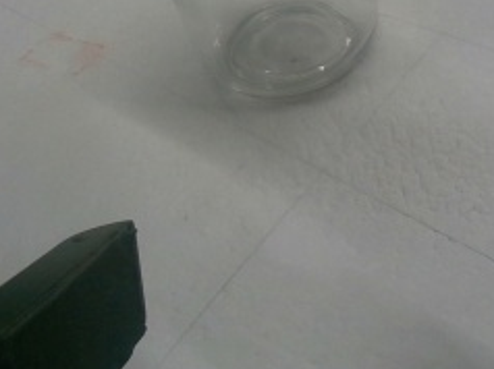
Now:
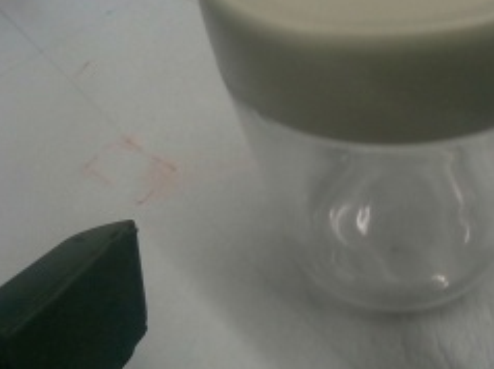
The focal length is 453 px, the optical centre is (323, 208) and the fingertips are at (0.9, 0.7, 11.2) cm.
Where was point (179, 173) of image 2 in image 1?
[108, 48]
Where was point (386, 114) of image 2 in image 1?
out of view
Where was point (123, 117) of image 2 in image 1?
[51, 19]
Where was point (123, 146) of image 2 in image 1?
[54, 39]
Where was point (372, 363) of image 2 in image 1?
[279, 135]
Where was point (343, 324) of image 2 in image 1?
[254, 115]
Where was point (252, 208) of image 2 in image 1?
[173, 59]
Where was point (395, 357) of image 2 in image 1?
[296, 128]
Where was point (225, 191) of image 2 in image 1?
[149, 53]
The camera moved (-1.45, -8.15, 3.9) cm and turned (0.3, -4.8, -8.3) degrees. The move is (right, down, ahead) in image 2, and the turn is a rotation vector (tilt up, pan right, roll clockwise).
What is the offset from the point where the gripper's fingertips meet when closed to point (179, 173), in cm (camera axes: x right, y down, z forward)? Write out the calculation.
In image 1: (108, 48)
Lens distortion: small
With the camera's turn undone = (108, 48) rotated by (-0.3, 4.8, 8.3) degrees = (177, 30)
Disparity in y = 30 - 173 = -143 px
Pixels from centre = 30 - 208 = -178 px
Depth = (focal length * move down - pixels from centre * move ahead) / disparity = (453 * (-8.15) - (-178) * 3.9) / (-143) = (-3691.95 - (-694.2)) / (-143) = -2997.75 / (-143) = 21.0 cm
Right of the camera = (x - centre x) * depth / focal length = (179 - 323) * 21.0 / 453 = -6.7 cm
Down from the camera = (y - centre y) * depth / focal length = (173 - 208) * 21.0 / 453 = -1.6 cm
Offset = (right, down, depth) - fingertips = (-6.7, -1.6, 21.0) - (0.9, 0.7, 11.2) = (-7.6, -2.3, 9.8) cm
Between the fingers? no
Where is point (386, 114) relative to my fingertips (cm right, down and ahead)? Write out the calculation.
In image 1: out of view, so can't triangulate
Estimated depth ~ 13.8 cm
Right of the camera = (x - centre x) * depth / focal length = (386 - 323) * 13.8 / 453 = 1.9 cm
Down from the camera = (y - centre y) * depth / focal length = (114 - 208) * 13.8 / 453 = -2.9 cm
Offset = (right, down, depth) - fingertips = (1.9, -2.9, 13.8) - (0.9, 0.7, 11.2) = (1.0, -3.6, 2.6) cm
Between the fingers? no
